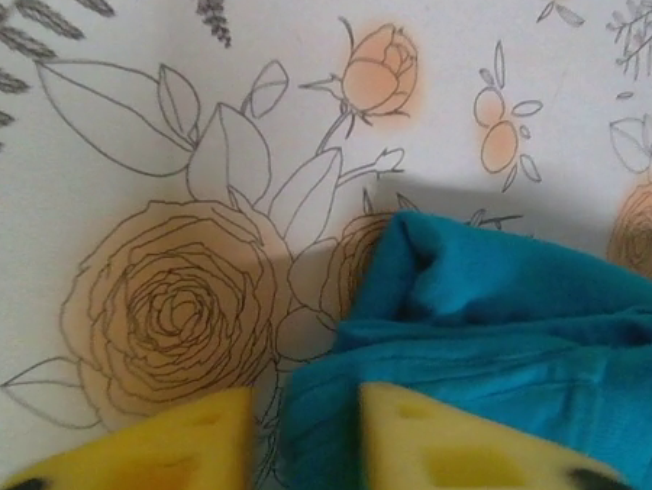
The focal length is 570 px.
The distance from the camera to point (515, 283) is 11.4 centimeters.
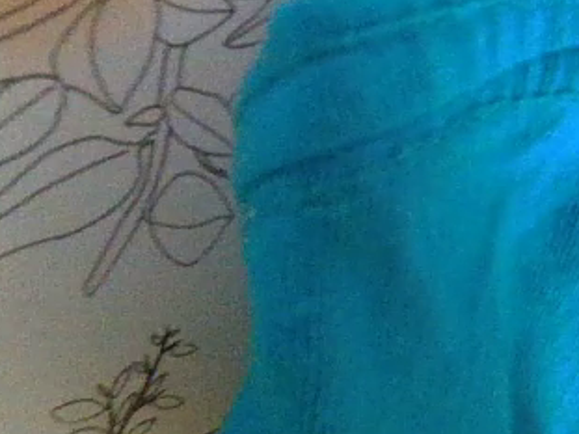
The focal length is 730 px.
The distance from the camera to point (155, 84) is 6.9 centimeters.
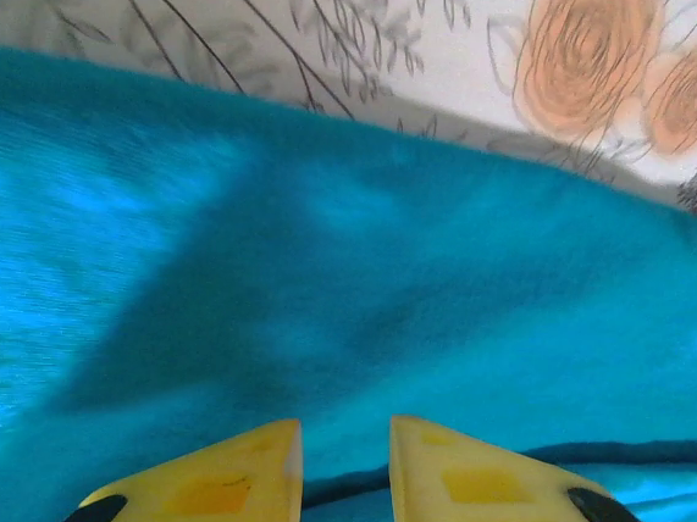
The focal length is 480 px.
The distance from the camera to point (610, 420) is 17.1 centimeters.
